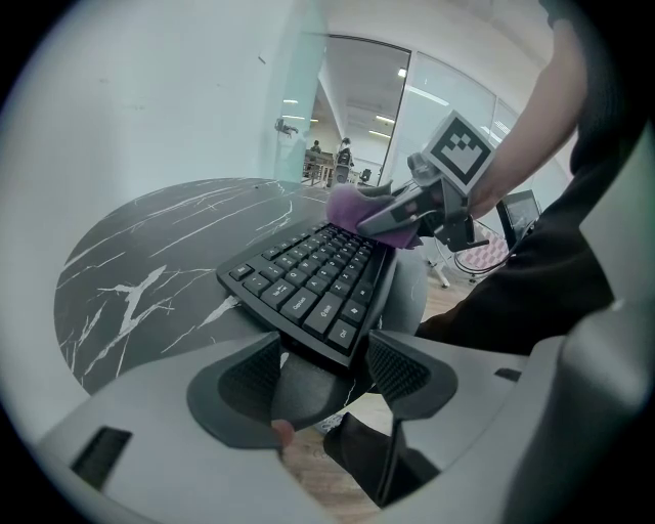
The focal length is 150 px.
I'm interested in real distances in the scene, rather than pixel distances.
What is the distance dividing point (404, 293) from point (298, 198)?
0.399m

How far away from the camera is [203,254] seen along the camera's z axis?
16.1 centimetres

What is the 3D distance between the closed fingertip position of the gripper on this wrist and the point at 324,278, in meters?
0.048

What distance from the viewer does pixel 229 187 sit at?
43.2cm

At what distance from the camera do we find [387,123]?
9.380 ft

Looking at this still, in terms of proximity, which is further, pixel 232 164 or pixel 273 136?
pixel 273 136

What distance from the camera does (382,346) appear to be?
0.077 m

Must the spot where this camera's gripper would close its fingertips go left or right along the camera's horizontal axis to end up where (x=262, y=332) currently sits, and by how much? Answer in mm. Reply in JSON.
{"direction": "left", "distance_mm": 56}

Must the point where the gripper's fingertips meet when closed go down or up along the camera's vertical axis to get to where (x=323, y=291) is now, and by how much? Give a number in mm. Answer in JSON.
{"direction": "up", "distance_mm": 27}

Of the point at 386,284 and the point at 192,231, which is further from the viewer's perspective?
the point at 192,231

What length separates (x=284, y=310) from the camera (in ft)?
0.344

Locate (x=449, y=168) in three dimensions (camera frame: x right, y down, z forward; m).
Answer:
(0.125, -0.094, 0.118)

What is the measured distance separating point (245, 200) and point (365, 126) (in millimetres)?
4298

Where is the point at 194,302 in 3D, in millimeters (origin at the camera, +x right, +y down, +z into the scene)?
(-116, 37, 110)

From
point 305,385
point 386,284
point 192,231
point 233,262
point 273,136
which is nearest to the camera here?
point 305,385

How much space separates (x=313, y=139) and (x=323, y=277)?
13.354 feet

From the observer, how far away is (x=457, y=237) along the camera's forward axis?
166mm

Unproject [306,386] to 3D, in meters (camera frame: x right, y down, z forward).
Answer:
(-0.013, 0.081, 0.082)

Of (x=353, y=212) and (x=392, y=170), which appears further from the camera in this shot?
(x=392, y=170)

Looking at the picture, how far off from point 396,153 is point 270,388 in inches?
79.50

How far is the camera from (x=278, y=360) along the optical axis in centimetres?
9.9

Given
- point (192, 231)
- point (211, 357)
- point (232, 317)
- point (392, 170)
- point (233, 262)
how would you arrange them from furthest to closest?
point (392, 170) → point (192, 231) → point (233, 262) → point (232, 317) → point (211, 357)

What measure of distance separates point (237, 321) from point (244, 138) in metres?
0.981

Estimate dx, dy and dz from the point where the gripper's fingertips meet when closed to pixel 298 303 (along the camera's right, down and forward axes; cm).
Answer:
(-2.9, -2.1, 0.3)

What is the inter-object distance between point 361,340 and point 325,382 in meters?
0.038

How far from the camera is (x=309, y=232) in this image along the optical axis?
0.677ft

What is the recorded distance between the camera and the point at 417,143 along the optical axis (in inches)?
52.52
